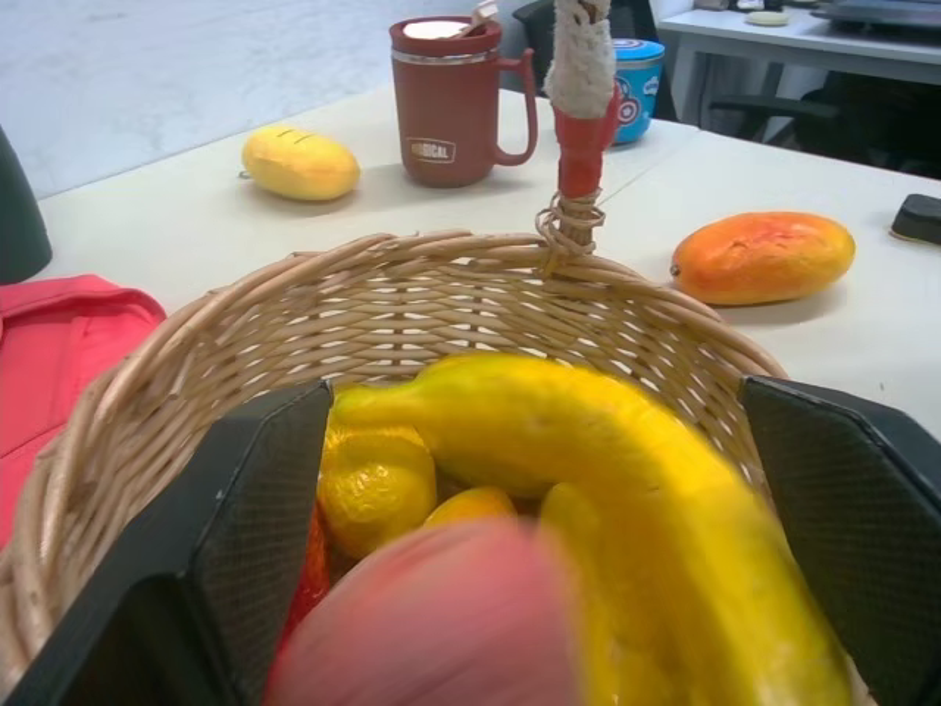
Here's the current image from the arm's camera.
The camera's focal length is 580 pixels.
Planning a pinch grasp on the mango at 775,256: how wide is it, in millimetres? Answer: Probably around 56 mm.
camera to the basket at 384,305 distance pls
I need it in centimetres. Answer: It's 23.8 cm away.
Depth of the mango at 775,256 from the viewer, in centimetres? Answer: Depth: 33.4 cm.
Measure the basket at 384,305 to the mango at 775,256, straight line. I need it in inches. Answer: Approximately 9.3 in.
